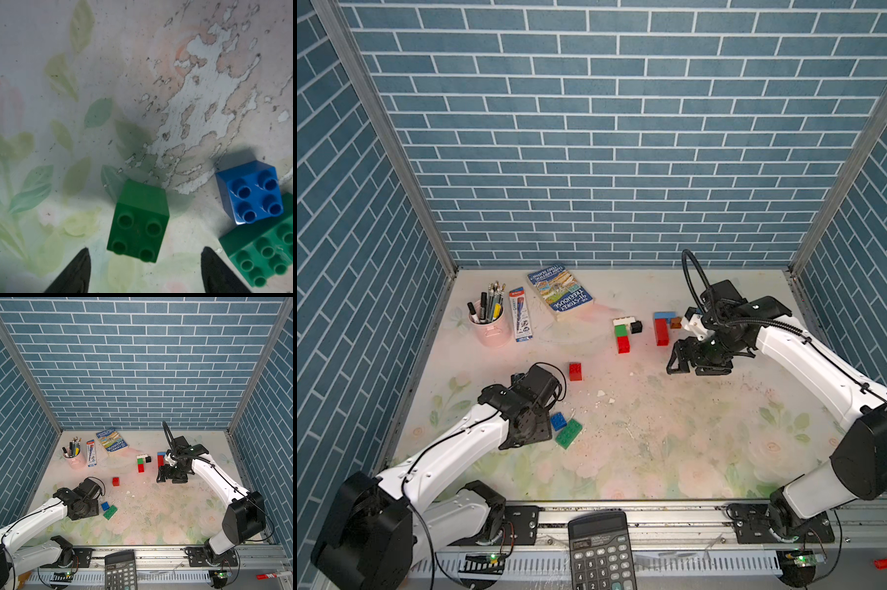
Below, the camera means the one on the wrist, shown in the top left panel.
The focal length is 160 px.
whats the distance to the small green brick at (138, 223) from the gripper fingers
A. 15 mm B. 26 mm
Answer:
A
